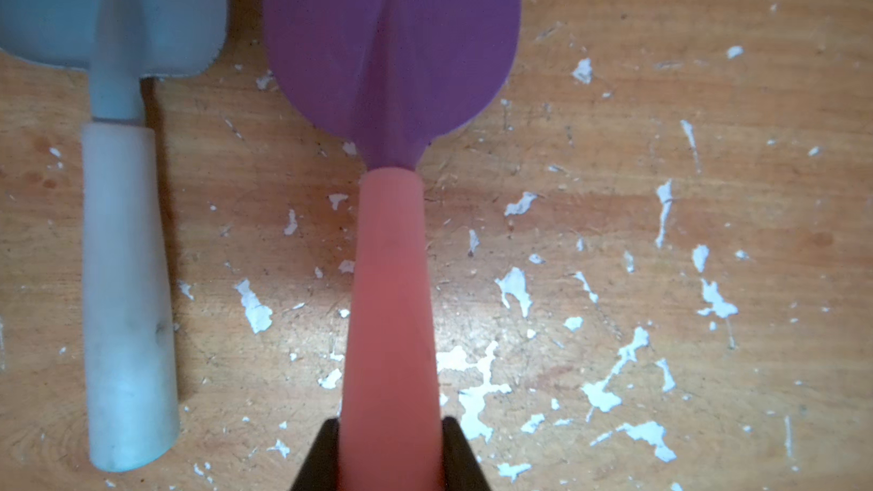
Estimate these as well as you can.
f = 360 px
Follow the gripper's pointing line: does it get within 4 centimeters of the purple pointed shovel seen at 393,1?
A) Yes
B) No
B)
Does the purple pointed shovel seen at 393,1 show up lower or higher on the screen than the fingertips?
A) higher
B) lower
A)
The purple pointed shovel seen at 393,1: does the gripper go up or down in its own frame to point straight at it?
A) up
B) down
A)
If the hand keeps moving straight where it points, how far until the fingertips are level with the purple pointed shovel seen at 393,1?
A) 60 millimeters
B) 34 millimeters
A)
